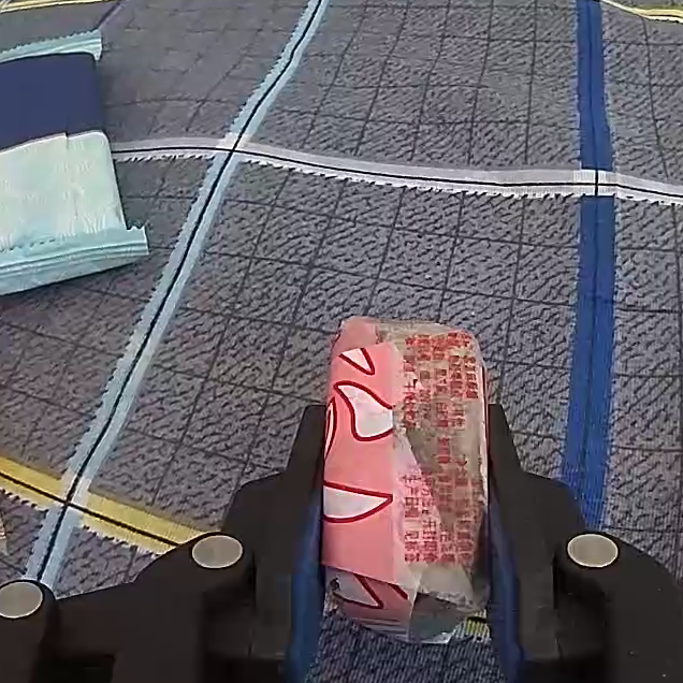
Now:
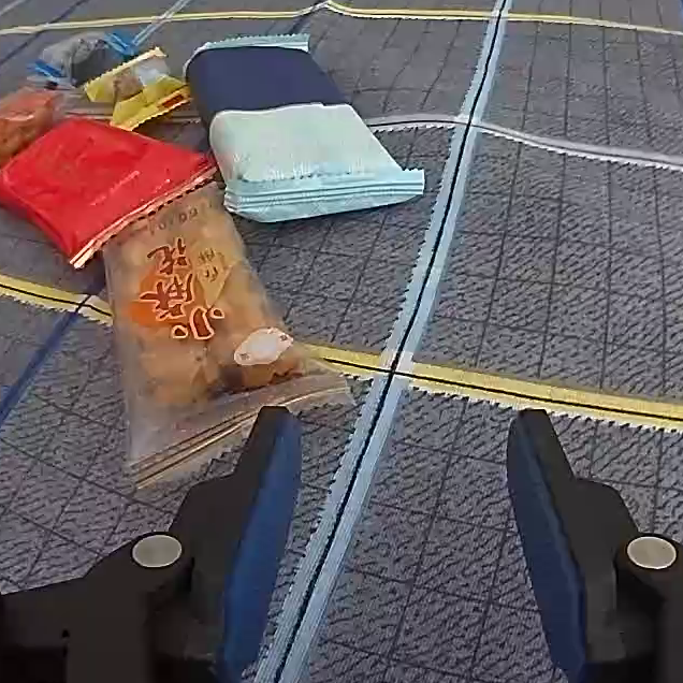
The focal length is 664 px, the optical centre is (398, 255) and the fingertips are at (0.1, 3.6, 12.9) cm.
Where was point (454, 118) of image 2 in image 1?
[219, 142]
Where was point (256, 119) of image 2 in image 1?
out of view
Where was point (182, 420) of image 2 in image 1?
out of view
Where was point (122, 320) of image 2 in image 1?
out of view
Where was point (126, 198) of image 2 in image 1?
out of view
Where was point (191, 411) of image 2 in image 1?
out of view
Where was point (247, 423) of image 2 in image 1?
out of view
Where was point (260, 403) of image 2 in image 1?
out of view
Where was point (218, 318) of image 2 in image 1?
out of view
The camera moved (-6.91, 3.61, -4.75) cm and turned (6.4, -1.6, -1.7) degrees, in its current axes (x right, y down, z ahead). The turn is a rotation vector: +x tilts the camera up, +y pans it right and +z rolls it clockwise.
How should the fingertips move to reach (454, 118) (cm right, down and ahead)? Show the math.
Same point in image 1: (219, 142)
Lens distortion: small
Without the rotation = (219, 142) rotated by (-6.4, 1.6, 1.7) degrees = (243, 213)
Parallax in x = 243 − 454 = -211 px
Pixels from centre = 243 − 398 = -155 px
Depth = (focal length × move right − pixels from centre × move ahead) ÷ parallax = (664 × (-6.91) − (-155) × (-4.75)) ÷ (-211) = (-4588.24 − 736.25) ÷ (-211) = -5324.49 ÷ (-211) = 25.2 cm
Right of the camera = (x − centre x) × depth ÷ focal length = (454 − 398) × 25.2 ÷ 664 = 2.1 cm
Down from the camera = (y − centre y) × depth ÷ focal length = (118 − 255) × 25.2 ÷ 664 = -5.2 cm
From the fingertips = (right, down, depth) − fingertips = (2.1, -5.2, 25.2) − (0.1, 3.6, 12.9) = (2.0, -8.8, 12.3) cm
Between the fingers? no
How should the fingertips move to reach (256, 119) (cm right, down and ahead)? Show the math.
Same point in image 1: out of view, so can't triangulate
Depth ≈ 22.3 cm
Right of the camera ≈ -4.9 cm
Down from the camera ≈ -4.7 cm
From the fingertips = (right, down, depth) − fingertips = (-4.9, -4.7, 22.3) − (0.1, 3.6, 12.9) = (-5.0, -8.3, 9.4) cm
Between the fingers? no
